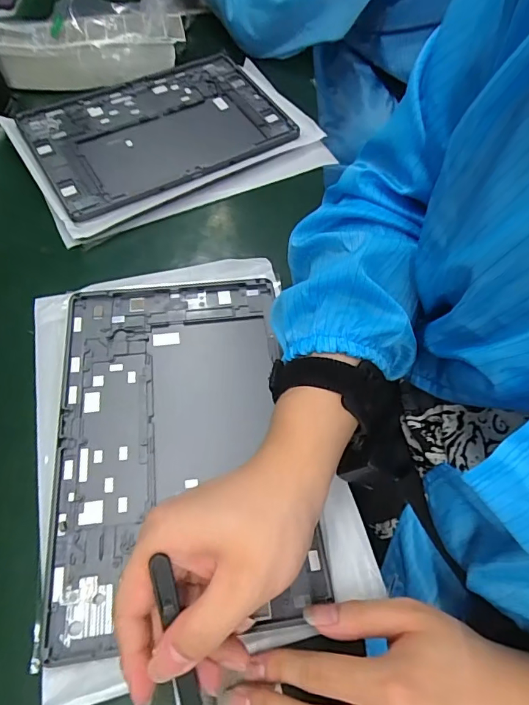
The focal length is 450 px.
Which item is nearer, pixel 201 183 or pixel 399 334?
pixel 399 334

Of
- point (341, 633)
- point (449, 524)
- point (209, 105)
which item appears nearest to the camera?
point (341, 633)

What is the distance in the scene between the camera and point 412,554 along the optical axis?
362 mm

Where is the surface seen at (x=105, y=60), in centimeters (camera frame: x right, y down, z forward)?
(-18.3, -33.6, 52.2)

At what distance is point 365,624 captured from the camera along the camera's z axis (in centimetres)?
25.2

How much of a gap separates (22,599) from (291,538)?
175 mm

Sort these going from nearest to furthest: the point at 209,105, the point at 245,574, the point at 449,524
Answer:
the point at 245,574 → the point at 449,524 → the point at 209,105

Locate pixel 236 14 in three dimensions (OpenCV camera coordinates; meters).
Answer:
(-0.034, -0.415, 0.555)

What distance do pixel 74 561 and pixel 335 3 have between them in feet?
2.11

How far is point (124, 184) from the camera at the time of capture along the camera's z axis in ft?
1.47

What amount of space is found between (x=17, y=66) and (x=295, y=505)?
1.898 feet

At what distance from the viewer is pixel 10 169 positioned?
450mm

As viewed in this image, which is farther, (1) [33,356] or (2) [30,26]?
(2) [30,26]

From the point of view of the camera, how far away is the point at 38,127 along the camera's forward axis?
19.05 inches

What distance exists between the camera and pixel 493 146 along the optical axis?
0.650 feet

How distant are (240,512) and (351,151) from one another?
70.1 cm

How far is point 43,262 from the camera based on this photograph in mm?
408

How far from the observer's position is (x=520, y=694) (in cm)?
23.2

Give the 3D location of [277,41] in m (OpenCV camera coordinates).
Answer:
(0.017, -0.391, 0.568)

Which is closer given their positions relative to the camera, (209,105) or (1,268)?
(1,268)

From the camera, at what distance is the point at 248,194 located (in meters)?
0.46

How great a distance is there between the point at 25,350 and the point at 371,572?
30.0 centimetres

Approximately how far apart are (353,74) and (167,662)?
79.2 cm
